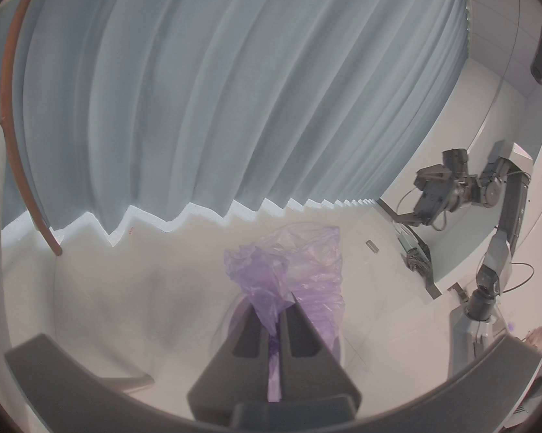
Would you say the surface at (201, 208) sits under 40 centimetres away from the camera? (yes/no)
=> No
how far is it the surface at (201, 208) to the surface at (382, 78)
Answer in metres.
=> Approximately 1.051 metres
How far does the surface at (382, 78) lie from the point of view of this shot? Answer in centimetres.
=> Approximately 55.8 centimetres
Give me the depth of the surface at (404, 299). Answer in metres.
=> Approximately 0.860 metres
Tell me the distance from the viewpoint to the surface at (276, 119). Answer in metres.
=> Approximately 0.514 metres
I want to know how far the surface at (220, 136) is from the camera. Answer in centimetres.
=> Approximately 44.4 centimetres
